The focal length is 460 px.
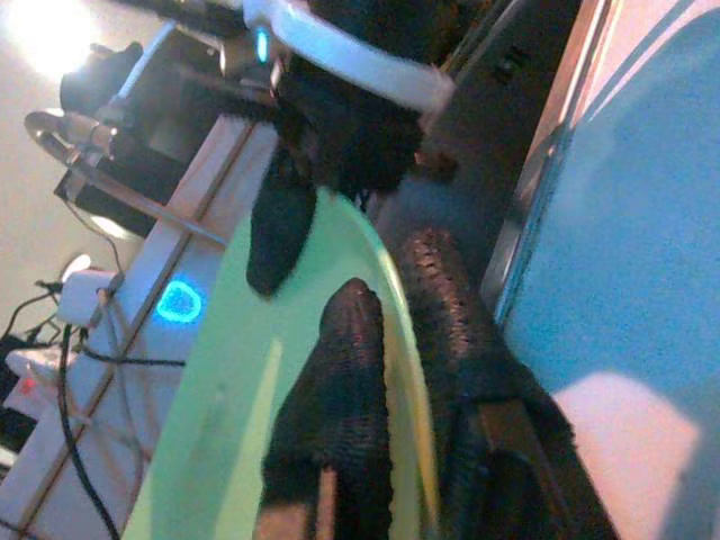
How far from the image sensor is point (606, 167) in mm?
143

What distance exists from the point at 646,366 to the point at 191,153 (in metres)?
0.60

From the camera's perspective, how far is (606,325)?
11.6 cm

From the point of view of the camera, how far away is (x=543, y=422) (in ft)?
0.21

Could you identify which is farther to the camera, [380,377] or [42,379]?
[42,379]

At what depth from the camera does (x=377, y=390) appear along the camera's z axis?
0.07 m

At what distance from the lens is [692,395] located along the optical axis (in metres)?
0.09

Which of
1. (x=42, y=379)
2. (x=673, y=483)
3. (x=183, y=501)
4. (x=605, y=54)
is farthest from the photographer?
(x=42, y=379)

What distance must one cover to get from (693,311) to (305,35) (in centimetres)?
12.2

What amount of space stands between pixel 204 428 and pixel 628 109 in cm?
22.8

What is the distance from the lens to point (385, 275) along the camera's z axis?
9.4 centimetres

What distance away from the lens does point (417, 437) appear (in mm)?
66

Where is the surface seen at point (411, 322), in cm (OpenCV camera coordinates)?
(0.8, 0.8, 7.7)

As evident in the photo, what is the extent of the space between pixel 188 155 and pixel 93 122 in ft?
0.77

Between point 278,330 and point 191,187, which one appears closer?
point 278,330

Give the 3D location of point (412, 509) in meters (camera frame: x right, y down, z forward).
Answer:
(0.007, 0.033, 0.064)

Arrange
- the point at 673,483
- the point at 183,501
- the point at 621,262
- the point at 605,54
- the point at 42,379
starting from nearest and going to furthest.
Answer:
the point at 673,483
the point at 621,262
the point at 605,54
the point at 183,501
the point at 42,379

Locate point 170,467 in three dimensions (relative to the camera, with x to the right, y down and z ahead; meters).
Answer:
(-0.104, 0.106, 0.247)

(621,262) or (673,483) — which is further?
(621,262)

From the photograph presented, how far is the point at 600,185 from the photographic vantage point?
14.3 centimetres

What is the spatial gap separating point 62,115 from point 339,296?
1.308 ft

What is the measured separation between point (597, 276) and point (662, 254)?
18 mm

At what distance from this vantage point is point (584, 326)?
4.80 inches
